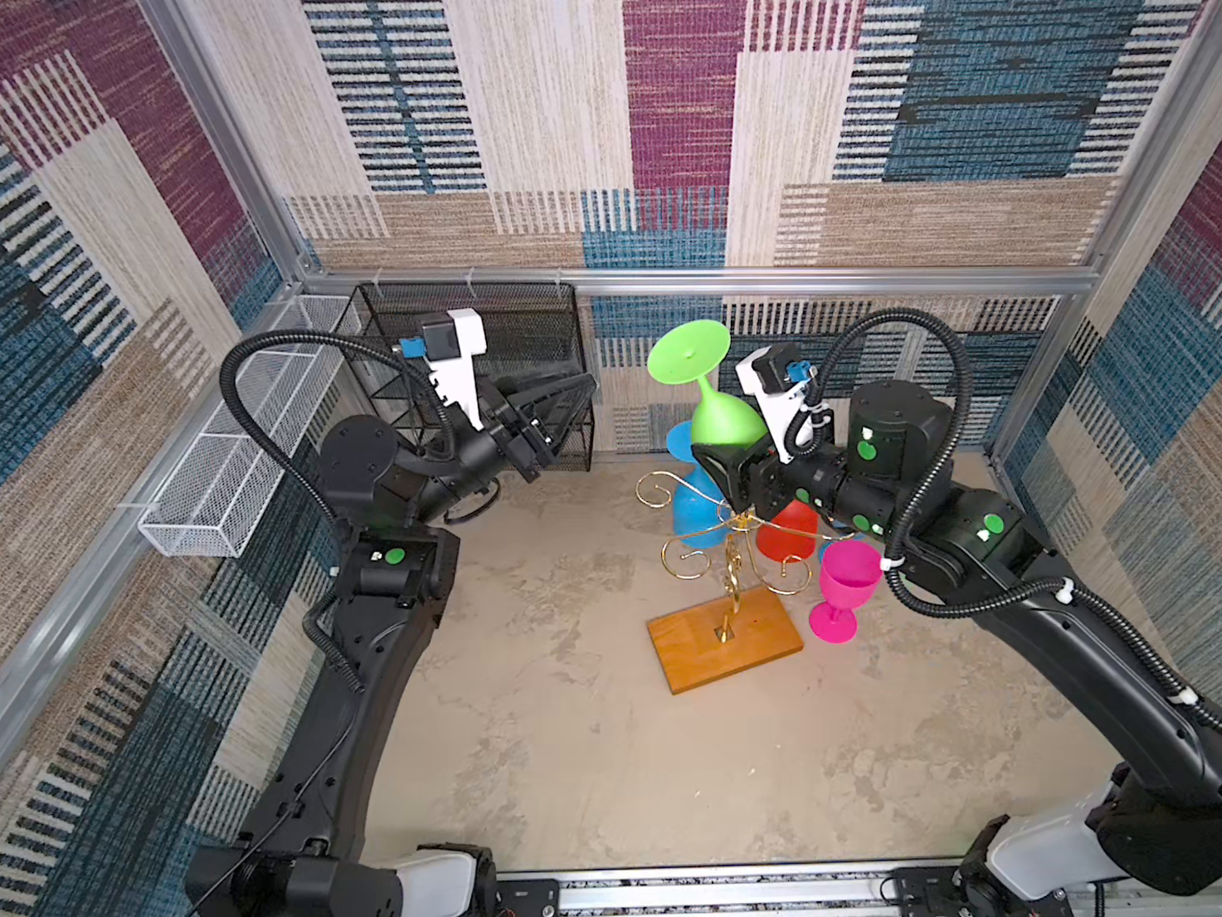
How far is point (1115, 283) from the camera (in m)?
0.93
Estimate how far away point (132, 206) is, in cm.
66.8
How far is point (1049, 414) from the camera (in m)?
1.11
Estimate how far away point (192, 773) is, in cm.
73.9
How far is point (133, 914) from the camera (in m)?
0.66
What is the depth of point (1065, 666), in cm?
43.5
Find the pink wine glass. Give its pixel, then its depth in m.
(832, 622), 0.985 m
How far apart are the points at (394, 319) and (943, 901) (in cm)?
113.3
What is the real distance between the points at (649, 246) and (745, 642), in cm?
61.2
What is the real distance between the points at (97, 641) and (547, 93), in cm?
77.8
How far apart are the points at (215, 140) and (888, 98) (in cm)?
83.9
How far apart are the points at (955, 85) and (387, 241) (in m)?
0.79
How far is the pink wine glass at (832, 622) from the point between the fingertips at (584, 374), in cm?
60.5
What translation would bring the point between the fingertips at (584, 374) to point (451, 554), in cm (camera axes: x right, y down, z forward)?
-10.8, 16.2, -3.5
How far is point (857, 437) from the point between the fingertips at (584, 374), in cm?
25.5
